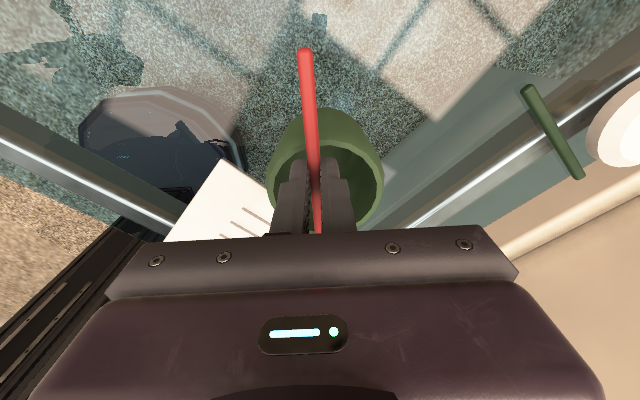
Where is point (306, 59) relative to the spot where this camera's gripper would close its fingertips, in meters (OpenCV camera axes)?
(-0.003, -0.049, -0.046)

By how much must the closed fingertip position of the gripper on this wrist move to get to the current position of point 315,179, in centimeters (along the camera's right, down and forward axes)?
(0.0, 0.6, -0.8)

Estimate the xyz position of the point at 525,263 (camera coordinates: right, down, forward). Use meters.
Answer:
(0.413, 0.128, 0.486)

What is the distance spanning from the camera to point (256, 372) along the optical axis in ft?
0.15

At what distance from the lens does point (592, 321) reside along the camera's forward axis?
376 mm

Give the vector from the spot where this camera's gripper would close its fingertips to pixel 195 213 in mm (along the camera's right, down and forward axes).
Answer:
(-148, 36, 130)

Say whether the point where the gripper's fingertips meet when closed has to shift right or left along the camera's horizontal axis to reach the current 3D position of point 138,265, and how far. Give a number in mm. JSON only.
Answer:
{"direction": "left", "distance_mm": 51}

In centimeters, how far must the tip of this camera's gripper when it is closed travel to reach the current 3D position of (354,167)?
10.1

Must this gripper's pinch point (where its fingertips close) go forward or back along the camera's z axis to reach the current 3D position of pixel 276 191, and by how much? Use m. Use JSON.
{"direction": "forward", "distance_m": 0.033}

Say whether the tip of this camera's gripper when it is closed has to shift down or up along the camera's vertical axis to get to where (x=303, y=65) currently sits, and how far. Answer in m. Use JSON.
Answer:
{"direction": "up", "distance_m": 0.047}

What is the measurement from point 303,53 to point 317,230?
0.372ft

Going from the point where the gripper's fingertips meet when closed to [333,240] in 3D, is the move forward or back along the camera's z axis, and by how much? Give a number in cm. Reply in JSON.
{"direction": "back", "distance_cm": 8.7}

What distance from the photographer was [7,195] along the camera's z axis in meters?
1.20

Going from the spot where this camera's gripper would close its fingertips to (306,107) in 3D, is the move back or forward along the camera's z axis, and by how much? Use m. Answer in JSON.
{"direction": "back", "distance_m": 0.033}

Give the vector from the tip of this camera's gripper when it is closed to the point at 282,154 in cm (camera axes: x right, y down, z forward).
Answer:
(-2.3, -1.3, 0.7)

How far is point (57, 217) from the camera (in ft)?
4.21

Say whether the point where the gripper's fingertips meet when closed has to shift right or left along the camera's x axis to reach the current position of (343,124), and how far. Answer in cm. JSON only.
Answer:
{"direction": "right", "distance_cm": 2.1}

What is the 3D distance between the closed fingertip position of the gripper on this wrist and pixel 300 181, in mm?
32
